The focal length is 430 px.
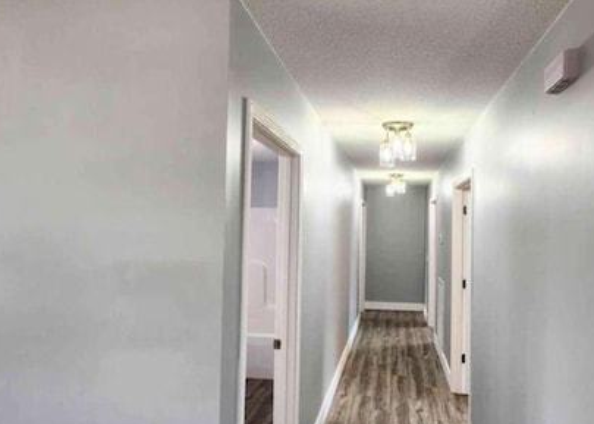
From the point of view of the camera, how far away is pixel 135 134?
4.91 ft

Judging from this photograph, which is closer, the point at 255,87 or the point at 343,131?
the point at 255,87

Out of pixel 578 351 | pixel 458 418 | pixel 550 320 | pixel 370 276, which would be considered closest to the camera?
pixel 578 351

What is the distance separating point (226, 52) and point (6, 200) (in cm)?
89

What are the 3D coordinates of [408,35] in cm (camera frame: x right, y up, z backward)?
(45, 71, -167)

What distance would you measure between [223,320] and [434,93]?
66.8 inches

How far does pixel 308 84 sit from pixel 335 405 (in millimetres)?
2655

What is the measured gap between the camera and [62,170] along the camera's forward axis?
1.54 m

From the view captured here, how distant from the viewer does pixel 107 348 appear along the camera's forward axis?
149 centimetres

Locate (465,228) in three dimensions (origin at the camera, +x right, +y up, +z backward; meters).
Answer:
(1.62, -0.15, -3.89)

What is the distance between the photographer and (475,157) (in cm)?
289

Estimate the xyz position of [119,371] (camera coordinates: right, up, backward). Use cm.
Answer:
(-56, -52, -148)

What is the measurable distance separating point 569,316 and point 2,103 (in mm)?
2030

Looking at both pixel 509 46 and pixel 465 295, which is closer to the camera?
pixel 509 46

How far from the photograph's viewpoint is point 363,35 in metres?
1.70

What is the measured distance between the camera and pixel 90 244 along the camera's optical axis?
1515mm

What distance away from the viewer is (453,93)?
2.32 metres

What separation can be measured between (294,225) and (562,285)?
1.39 metres

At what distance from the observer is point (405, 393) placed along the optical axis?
12.4 feet

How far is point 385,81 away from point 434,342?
13.5ft

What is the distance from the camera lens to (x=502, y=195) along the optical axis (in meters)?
2.18

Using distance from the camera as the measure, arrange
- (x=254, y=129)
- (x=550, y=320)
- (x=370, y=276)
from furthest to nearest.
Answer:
(x=370, y=276) → (x=254, y=129) → (x=550, y=320)

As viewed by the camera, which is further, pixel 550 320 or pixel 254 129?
pixel 254 129
